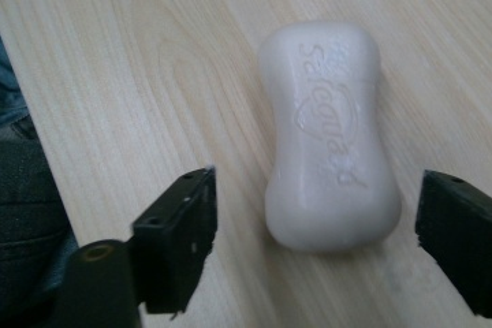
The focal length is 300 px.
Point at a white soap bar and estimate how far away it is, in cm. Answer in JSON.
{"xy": [334, 204], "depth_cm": 10.1}
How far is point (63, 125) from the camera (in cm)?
13.7
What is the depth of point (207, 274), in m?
0.12
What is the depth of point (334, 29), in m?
0.12
